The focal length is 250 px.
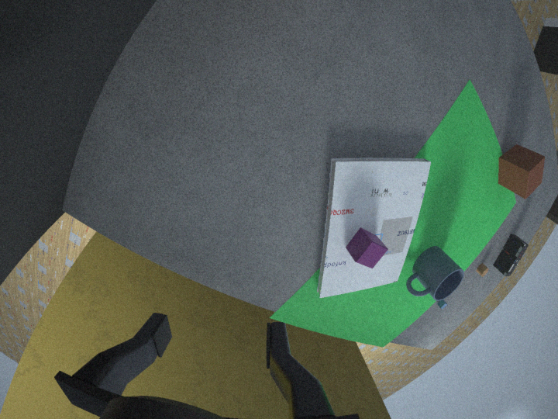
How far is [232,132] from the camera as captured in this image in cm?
26.9

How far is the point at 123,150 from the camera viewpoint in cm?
25.1

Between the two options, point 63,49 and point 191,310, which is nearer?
point 63,49

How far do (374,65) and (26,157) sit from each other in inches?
14.97

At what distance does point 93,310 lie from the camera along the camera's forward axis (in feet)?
1.411

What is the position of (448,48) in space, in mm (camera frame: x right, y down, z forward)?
(248, -235, 252)

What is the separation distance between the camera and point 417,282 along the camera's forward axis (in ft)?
1.527

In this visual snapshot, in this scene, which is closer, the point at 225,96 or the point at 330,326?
the point at 225,96

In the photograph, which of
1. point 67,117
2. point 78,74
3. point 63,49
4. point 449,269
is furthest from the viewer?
point 449,269

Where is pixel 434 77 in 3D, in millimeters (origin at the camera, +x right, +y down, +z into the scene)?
(220, -187, 271)

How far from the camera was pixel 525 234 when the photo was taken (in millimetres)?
531

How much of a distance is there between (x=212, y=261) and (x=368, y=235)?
8.71 inches

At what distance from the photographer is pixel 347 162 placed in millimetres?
293

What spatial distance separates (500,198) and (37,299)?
2748mm

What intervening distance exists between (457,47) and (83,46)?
1.514 feet

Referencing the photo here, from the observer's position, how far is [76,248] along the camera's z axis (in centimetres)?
116.3

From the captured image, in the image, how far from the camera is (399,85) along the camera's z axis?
0.272m
